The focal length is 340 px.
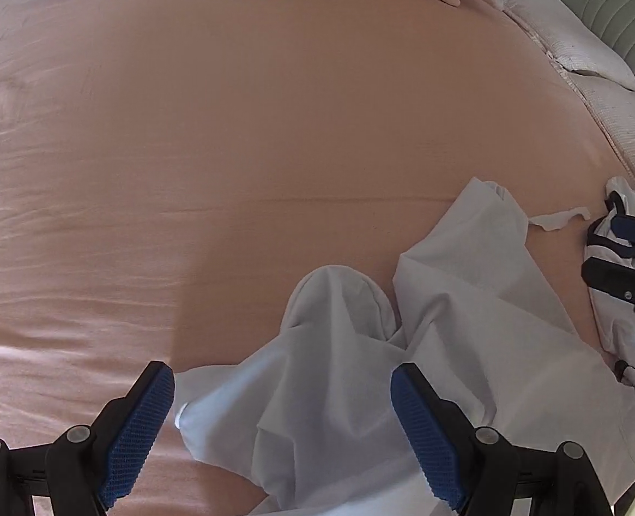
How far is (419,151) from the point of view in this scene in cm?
26.7

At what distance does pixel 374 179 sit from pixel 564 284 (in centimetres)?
20.5

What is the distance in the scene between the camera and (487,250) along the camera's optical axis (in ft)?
0.682

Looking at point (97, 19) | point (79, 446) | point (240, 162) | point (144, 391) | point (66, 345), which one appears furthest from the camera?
point (97, 19)

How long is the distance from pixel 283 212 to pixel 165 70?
197 millimetres

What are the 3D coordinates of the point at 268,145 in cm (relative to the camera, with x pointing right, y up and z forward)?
(-3.5, 8.6, 24.2)

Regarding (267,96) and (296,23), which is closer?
(267,96)

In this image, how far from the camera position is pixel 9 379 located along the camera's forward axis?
14.0 centimetres

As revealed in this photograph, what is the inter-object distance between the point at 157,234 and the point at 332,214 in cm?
11.8

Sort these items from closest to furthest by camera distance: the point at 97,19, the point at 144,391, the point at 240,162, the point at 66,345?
the point at 144,391 < the point at 66,345 < the point at 240,162 < the point at 97,19

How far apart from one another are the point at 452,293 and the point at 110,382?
0.658ft

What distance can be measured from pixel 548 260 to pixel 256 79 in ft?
1.019

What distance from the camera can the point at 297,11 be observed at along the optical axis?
335 millimetres

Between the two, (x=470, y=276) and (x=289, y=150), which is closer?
(x=470, y=276)

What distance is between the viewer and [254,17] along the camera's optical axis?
31.6 centimetres

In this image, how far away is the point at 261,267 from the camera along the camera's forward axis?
0.205m

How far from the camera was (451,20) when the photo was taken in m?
0.412

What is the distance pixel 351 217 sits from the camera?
23.0 centimetres

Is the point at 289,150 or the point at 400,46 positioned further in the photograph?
the point at 400,46

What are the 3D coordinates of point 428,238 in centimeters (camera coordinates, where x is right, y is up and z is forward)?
(7.3, 1.3, 21.2)

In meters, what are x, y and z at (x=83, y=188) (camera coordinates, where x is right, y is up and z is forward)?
(-0.174, 0.055, 0.202)

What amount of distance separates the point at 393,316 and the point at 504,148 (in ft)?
0.782

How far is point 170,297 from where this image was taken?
187 millimetres
